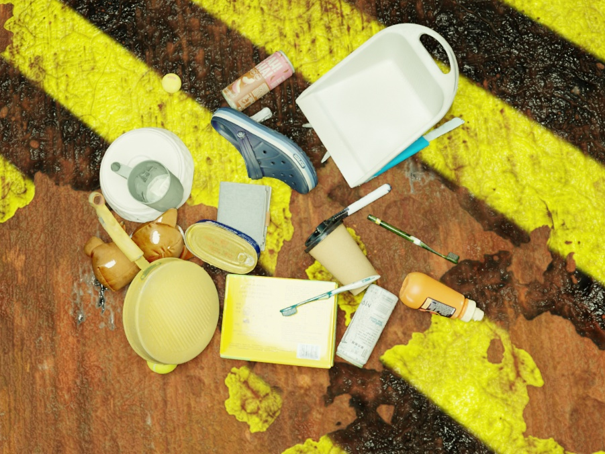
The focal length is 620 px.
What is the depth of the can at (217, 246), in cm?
118.5
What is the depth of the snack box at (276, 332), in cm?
115.5
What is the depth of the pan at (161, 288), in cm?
112.3
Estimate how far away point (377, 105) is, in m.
1.068
